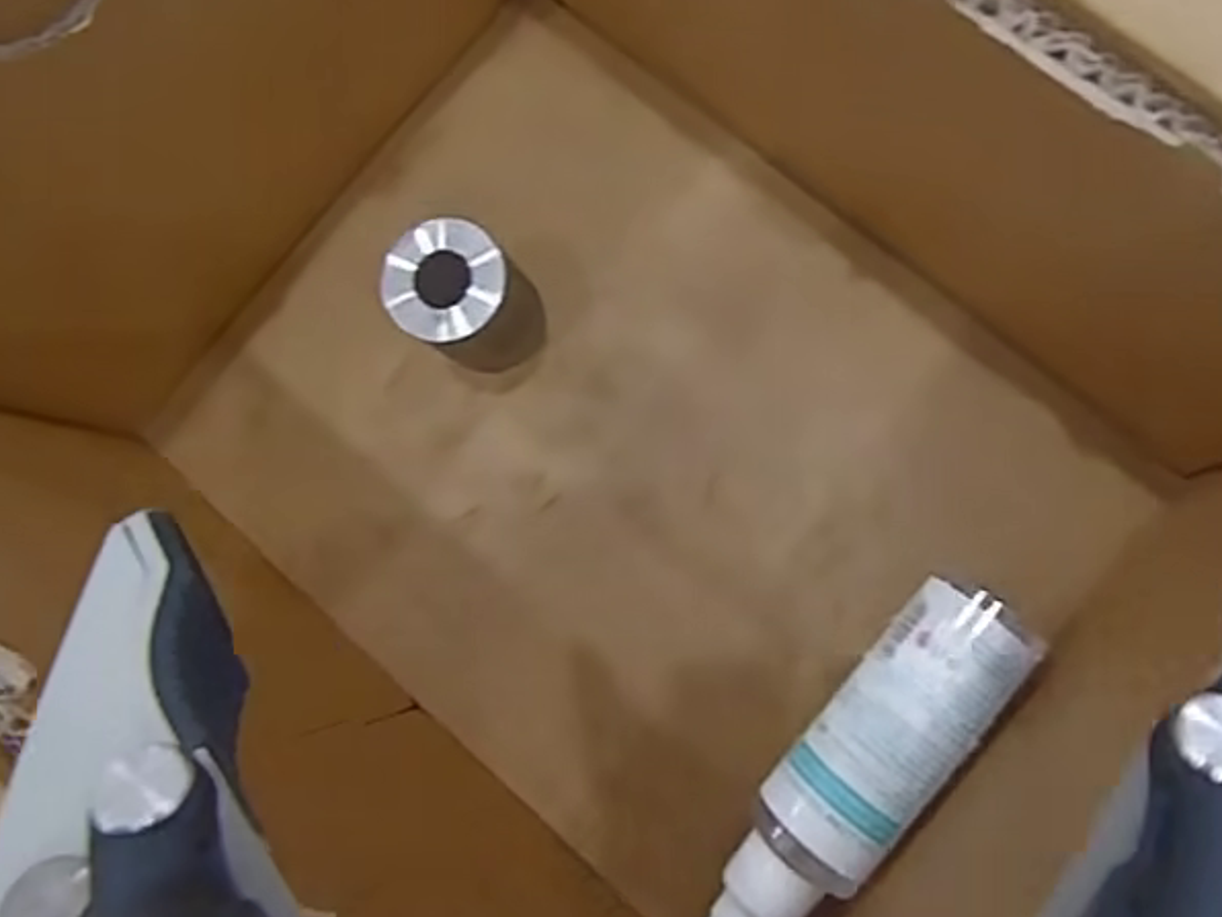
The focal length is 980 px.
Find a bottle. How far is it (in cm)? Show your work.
Position in the image: (905, 723)
Edge pixels: (791, 744), (905, 835)
Span in the image = sqrt((905 - 791)^2 + (835 - 744)^2) = 146 px
Real span: about 4.1 cm
Distance from the camera = focal length * real span / span in the image = 980 * 4.1 / 146 = 27.5 cm
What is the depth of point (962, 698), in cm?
27.5
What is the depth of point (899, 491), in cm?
31.4
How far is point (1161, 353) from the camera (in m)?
0.233
